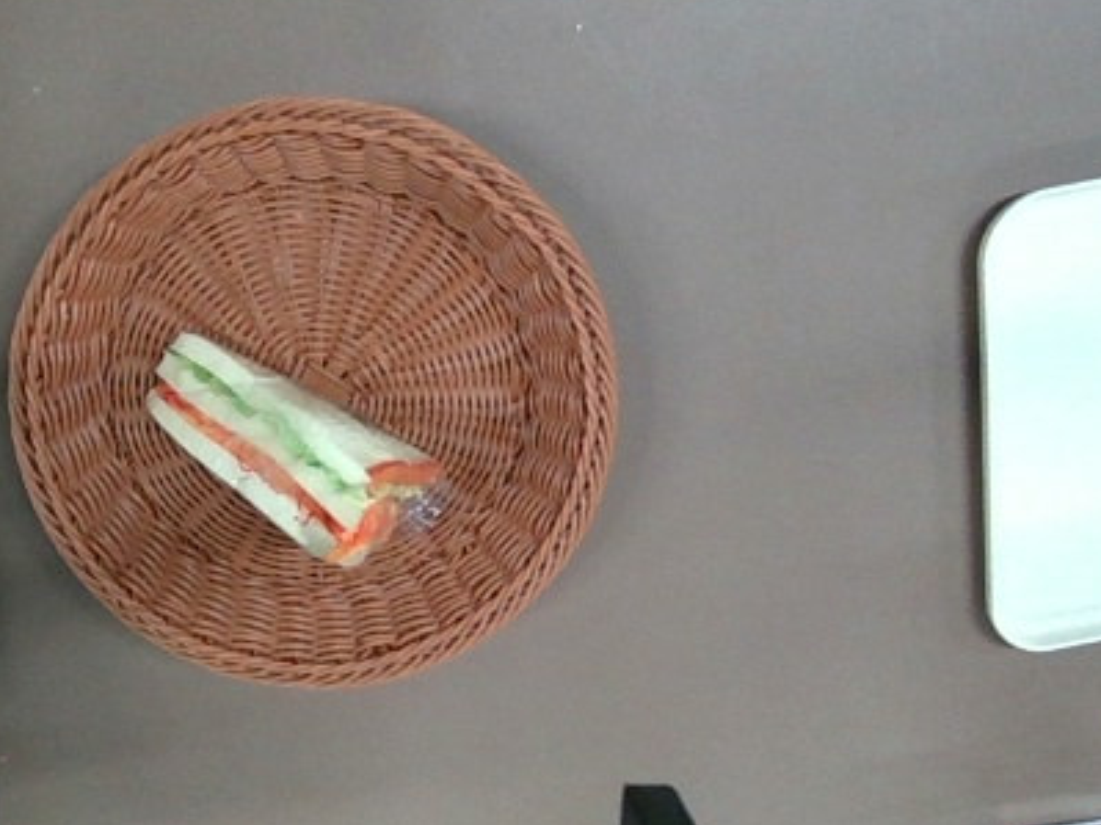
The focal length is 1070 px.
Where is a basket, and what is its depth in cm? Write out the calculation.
Position in the image: (473, 277)
Edges: (9, 393), (616, 393)
Size in pixels = 616 - 9 = 607 px
True size ≈ 29.1 cm
Distance from the camera = focal length · true size / size in pixels = 1070 · 29.1 / 607 = 51.3 cm
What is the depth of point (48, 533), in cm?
59.0
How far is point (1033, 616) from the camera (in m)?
0.620
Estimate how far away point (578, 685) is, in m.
0.628
